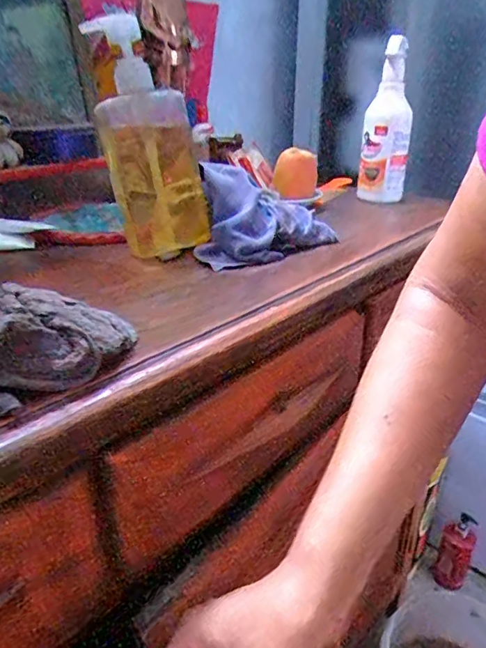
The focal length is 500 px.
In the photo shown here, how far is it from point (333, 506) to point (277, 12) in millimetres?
1094

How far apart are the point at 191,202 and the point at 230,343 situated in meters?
0.240

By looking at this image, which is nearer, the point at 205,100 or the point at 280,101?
the point at 205,100

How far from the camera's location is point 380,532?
33.0 centimetres

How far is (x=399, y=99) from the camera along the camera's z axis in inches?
28.70

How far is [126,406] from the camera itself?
311 mm

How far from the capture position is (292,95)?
3.856ft

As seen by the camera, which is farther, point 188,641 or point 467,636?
point 467,636

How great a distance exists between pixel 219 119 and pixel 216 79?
0.076 m

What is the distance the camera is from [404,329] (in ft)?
1.224

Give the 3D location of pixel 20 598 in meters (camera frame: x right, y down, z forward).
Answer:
(-0.133, 0.164, 0.301)

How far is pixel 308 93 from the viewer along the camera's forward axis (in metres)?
1.195

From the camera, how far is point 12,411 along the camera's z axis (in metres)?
0.278

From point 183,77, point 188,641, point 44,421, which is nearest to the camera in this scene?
point 44,421

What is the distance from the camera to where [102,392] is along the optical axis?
307 mm

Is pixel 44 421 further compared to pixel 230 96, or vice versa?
pixel 230 96

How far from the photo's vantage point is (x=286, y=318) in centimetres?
41.9

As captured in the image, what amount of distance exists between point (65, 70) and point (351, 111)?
694mm

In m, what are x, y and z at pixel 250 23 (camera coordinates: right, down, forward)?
(0.015, -0.629, 1.052)

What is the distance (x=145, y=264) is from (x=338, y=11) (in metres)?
0.954

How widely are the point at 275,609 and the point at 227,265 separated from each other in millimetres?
309

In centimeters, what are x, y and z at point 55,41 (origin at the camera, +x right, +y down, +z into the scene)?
(-30.4, -45.8, 81.5)

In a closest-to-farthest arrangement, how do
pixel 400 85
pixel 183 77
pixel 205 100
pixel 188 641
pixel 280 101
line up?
pixel 188 641
pixel 400 85
pixel 183 77
pixel 205 100
pixel 280 101
